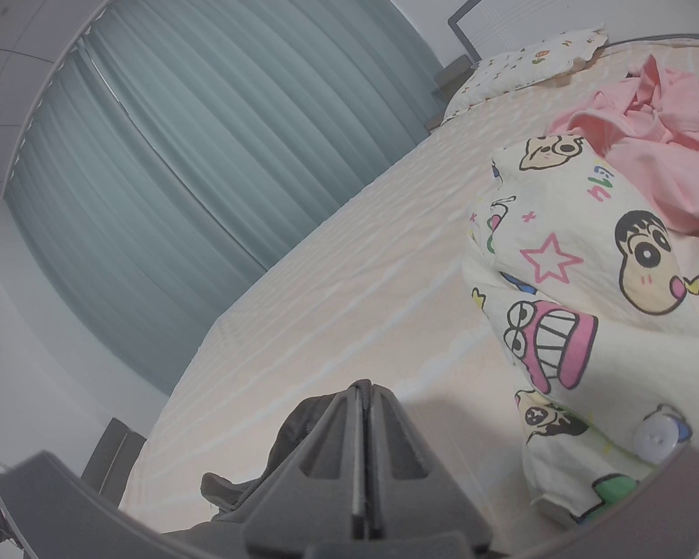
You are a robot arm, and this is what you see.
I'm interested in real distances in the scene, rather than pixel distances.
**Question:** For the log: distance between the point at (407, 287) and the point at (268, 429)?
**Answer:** Roughly 216 mm.

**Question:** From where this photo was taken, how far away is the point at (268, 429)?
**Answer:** It's about 218 mm away.

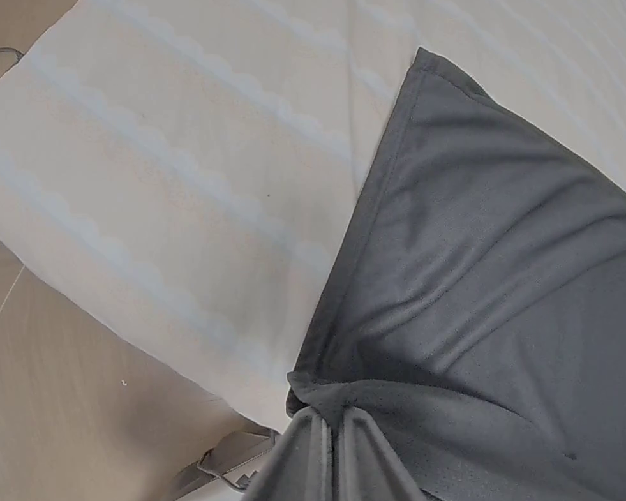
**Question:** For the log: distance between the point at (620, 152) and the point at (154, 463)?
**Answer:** Roughly 950 mm.

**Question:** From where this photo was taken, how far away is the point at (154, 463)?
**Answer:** It's about 581 mm away.

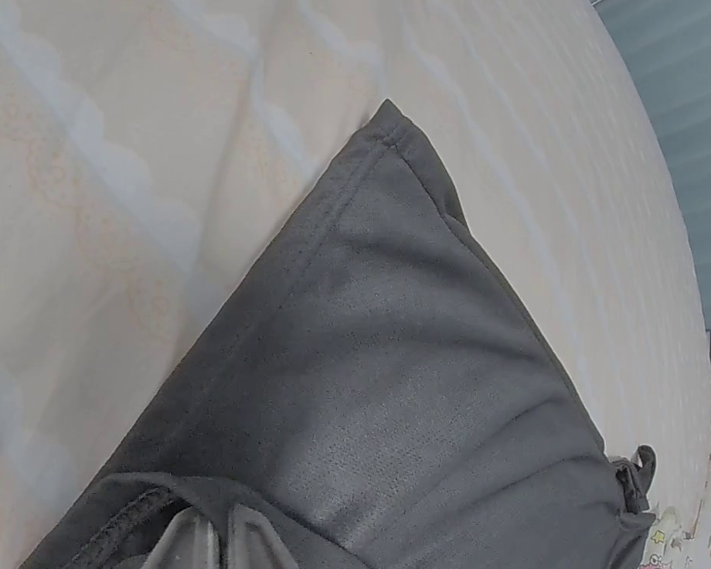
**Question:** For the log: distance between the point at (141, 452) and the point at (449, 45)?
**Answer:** Roughly 315 mm.

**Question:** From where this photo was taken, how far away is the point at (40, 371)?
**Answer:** It's about 89 mm away.

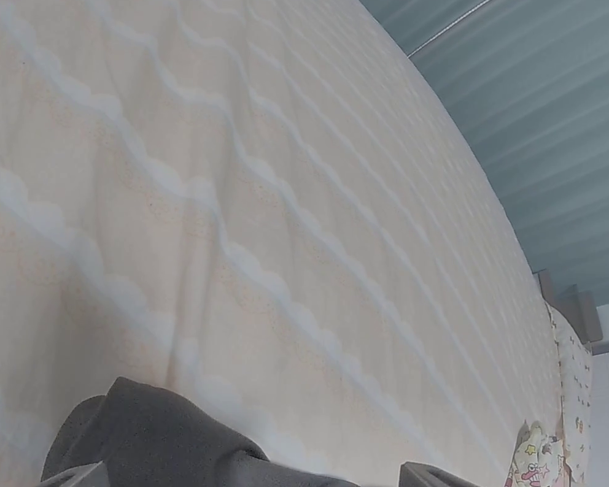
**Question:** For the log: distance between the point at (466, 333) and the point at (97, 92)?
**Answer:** Roughly 487 mm.

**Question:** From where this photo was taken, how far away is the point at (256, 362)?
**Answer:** It's about 170 mm away.

